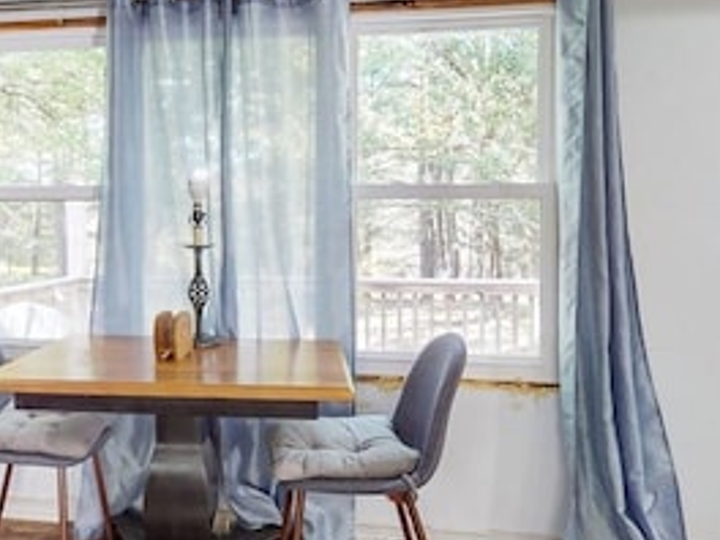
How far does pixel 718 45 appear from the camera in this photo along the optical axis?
274 centimetres

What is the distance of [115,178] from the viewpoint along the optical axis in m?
2.54

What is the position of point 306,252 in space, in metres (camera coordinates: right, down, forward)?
(-0.21, -0.07, 2.63)

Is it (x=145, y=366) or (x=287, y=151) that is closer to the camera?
(x=145, y=366)

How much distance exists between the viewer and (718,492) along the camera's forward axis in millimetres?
2814

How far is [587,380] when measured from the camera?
105 inches

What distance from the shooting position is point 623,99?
2.72 m

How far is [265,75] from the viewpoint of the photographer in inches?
101

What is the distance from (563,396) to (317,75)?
1401mm

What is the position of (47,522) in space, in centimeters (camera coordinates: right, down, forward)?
(-122, 99, 267)

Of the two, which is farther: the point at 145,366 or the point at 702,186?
the point at 702,186

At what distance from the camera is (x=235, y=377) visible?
191 centimetres

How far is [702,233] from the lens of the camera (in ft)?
9.10

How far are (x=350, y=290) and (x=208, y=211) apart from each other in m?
0.58

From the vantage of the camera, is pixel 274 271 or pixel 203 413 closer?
pixel 203 413

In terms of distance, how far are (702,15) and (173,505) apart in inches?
93.1

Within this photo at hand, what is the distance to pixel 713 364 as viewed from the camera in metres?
2.80

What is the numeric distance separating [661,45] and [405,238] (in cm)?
107

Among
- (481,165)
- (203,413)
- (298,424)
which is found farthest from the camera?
(481,165)

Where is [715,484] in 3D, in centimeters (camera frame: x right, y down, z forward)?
(114, 71, 281)

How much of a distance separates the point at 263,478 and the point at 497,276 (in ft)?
3.68

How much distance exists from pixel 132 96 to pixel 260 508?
156cm

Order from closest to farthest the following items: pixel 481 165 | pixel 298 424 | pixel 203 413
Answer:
pixel 203 413
pixel 298 424
pixel 481 165
